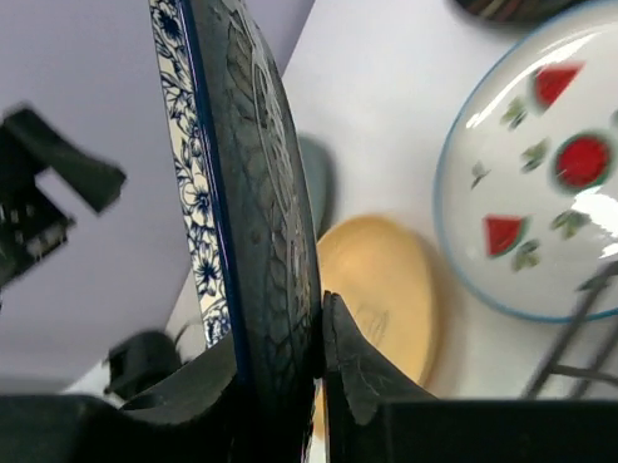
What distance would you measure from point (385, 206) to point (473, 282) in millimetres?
138

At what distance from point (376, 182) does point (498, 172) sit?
0.147m

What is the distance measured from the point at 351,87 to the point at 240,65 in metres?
0.489

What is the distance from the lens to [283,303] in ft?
0.345

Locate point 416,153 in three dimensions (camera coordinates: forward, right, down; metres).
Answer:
(0.445, 0.097, -0.070)

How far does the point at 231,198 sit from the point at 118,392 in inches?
19.73

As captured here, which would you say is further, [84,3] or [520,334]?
[84,3]

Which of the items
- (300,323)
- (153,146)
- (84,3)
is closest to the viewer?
(300,323)

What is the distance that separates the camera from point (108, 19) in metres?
0.659

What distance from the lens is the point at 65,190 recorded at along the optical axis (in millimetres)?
731

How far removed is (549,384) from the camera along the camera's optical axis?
0.291 metres

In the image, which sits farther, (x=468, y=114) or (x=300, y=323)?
(x=468, y=114)

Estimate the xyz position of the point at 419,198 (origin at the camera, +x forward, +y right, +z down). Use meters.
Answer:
(0.427, 0.095, -0.028)

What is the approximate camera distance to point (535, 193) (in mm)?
325

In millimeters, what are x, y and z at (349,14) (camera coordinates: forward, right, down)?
(616, 50, -270)

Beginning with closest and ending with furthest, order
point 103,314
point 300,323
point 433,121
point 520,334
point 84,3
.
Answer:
point 300,323, point 520,334, point 433,121, point 84,3, point 103,314

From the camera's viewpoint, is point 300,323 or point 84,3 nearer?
point 300,323

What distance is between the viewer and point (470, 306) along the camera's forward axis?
35.4 centimetres

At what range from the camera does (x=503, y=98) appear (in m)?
0.367

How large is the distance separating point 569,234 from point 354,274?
21.0 centimetres

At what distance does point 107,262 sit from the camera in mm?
803

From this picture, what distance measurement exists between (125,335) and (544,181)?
76.0 cm

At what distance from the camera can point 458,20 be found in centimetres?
44.2
